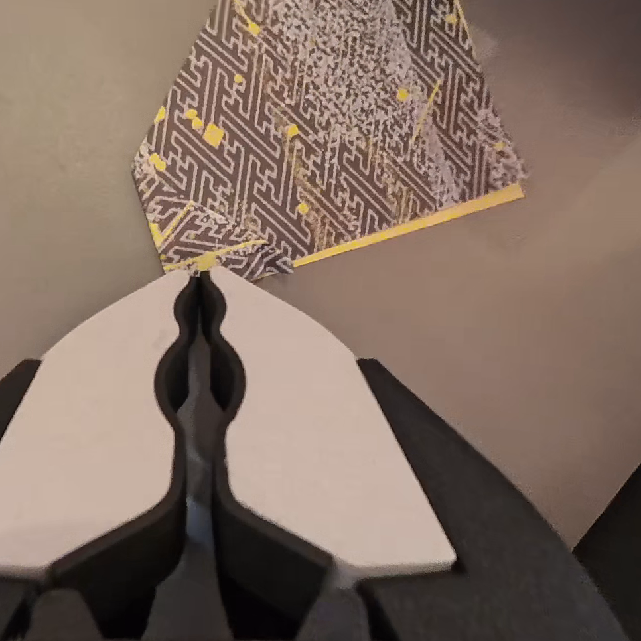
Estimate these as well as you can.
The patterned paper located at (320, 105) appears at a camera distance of 161 millimetres.
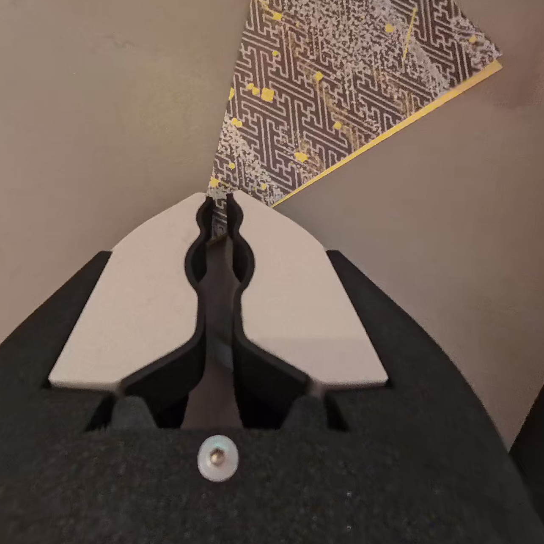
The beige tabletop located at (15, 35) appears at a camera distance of 124 millimetres.
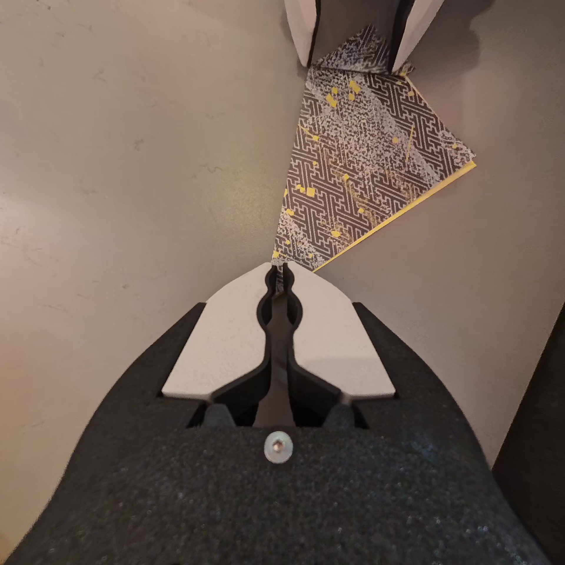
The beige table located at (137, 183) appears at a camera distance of 155 millimetres.
